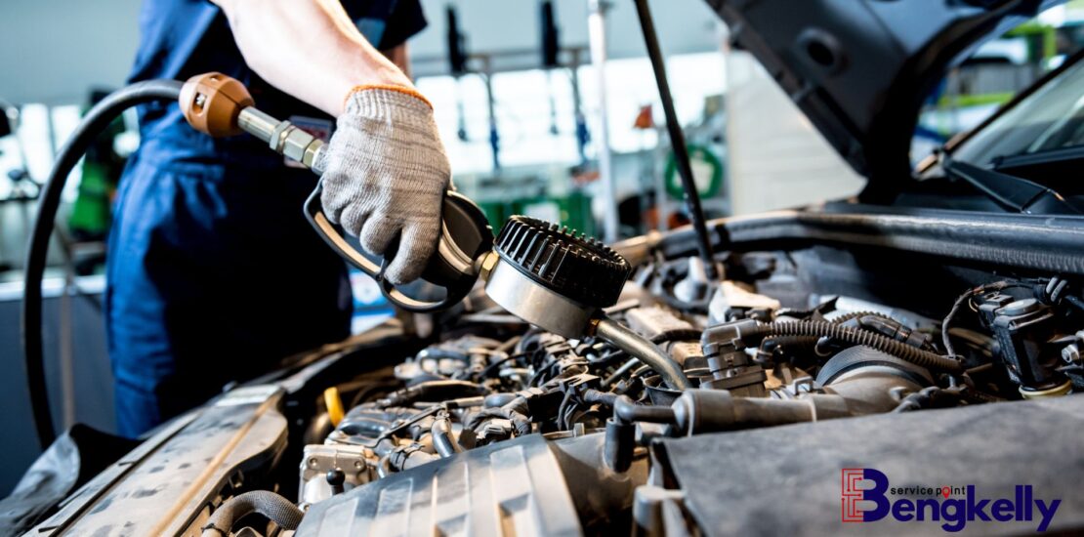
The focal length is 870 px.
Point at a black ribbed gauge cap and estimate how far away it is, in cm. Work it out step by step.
Position in the image: (563, 261)
Edges: (501, 231), (621, 286)
Size in the image = √((621 - 501)² + (286 - 231)²) = 132 px
Physical size ≈ 9.6 cm
Depth = focal length × physical size / size in the image = 870 × 9.6 / 132 = 63.3 cm
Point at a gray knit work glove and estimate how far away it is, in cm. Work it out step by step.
Position in the image: (388, 176)
Edges: (375, 87), (401, 282)
Size in the image = √((401 - 375)² + (282 - 87)²) = 197 px
Physical size ≈ 15.8 cm
Depth = focal length × physical size / size in the image = 870 × 15.8 / 197 = 69.8 cm
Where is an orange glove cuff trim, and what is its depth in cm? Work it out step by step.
Position in the image: (388, 88)
Edges: (351, 89), (432, 103)
Size in the image = √((432 - 351)² + (103 - 89)²) = 82 px
Physical size ≈ 6.9 cm
Depth = focal length × physical size / size in the image = 870 × 6.9 / 82 = 73.2 cm
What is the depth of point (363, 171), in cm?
69.2
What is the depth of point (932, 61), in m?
1.07
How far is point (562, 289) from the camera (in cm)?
62.8
